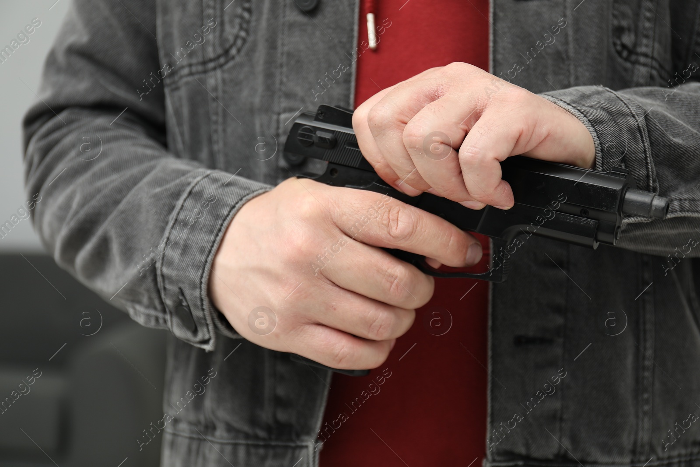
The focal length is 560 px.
Prompt: From where this photo was taken, how far away is the black pistol? Round it.
Response: About 0.29m

Prompt: how far away is the point at (443, 27) from the camera in this shot
Round it.
Response: About 0.35m

Prompt: How much more distant from the viewpoint is the point at (181, 107) than the point at (403, 286)? Round it.
Response: About 0.09m

Prompt: Quick one: depth of the jacket cuff located at (199, 255)? Round it.
Response: About 0.33m

Prompt: From the camera, how far is the point at (288, 292)? Round it.
Response: About 0.31m

Prompt: What's the distance between the point at (181, 107) and the black pistol located at (528, 180)? Round it.
Response: About 0.24m

